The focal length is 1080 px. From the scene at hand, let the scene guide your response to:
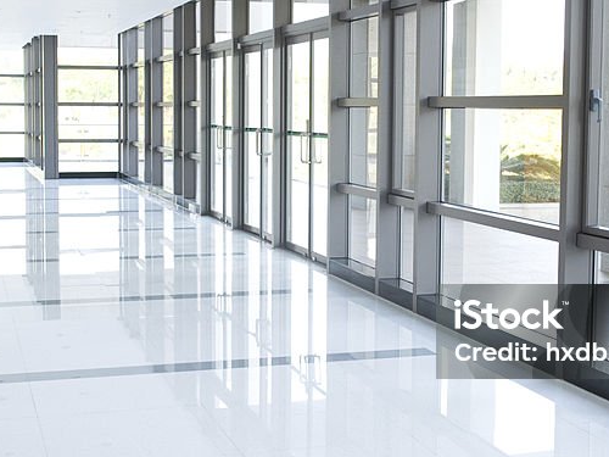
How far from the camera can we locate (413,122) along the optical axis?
9.34 meters

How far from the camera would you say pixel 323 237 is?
11.8 meters

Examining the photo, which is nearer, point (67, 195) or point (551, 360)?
point (551, 360)

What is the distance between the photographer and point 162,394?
6.36 metres

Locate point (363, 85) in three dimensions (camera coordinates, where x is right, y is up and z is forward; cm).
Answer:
(58, 139, 1044)

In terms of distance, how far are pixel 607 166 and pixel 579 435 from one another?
1.78 m

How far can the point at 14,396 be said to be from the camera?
20.7 ft

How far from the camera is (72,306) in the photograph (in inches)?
358

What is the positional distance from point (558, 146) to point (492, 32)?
4.34 feet

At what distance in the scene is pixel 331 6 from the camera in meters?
10.7

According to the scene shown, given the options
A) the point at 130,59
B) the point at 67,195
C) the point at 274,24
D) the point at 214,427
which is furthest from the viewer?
the point at 130,59

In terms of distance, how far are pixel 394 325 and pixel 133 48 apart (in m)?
17.7

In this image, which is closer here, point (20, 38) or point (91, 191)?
point (91, 191)

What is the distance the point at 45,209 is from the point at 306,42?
23.8 ft

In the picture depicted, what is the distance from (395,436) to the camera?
556 cm

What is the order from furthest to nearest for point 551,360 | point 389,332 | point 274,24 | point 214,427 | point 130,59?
point 130,59 > point 274,24 > point 389,332 > point 551,360 > point 214,427

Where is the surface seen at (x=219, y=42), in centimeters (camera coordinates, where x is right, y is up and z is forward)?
(-125, 276, 1581)

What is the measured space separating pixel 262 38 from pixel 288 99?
39.5 inches

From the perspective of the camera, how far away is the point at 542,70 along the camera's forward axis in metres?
7.35

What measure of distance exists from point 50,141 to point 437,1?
1945 centimetres

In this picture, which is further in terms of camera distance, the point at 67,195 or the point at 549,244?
the point at 67,195

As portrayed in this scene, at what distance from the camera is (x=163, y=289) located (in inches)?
389

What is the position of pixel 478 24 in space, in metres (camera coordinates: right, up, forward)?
(1.35, 1.58, 8.31)
